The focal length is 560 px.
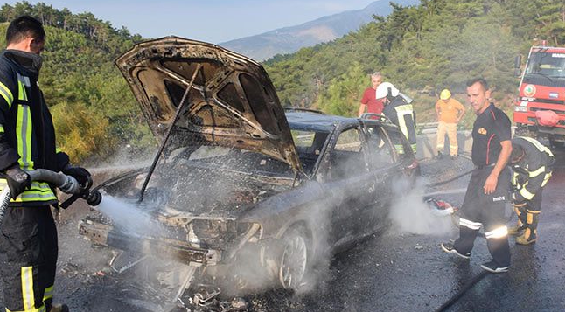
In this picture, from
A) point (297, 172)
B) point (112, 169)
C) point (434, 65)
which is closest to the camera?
point (297, 172)

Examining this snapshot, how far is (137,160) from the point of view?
9513 millimetres

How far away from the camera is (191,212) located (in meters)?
4.45

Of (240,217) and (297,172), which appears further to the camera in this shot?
(297,172)

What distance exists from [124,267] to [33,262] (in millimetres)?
987

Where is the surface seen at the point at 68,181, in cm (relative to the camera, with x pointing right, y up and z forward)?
(-136, -16, 365)

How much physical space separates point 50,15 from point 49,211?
177 feet

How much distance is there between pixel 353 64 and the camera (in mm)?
40524

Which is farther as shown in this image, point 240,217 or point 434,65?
point 434,65

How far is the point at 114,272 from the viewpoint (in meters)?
4.55

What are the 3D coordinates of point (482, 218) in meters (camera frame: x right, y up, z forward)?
(1.97, -0.61, 5.43)

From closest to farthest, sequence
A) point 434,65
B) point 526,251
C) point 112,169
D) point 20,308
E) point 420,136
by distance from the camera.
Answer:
1. point 20,308
2. point 526,251
3. point 112,169
4. point 420,136
5. point 434,65

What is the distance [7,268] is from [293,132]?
3.27 meters

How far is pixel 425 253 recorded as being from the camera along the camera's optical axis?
5832 millimetres

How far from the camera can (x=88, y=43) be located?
159 ft

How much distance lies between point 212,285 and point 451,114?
9.42m

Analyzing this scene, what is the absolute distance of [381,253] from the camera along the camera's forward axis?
5.79m

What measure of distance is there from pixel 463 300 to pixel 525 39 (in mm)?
41266

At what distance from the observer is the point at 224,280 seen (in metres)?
4.13

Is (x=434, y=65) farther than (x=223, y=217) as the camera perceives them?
Yes

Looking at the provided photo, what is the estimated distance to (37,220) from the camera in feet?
11.9

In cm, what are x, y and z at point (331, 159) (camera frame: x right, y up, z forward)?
(49, -3, 546)

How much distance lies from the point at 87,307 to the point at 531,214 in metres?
4.69
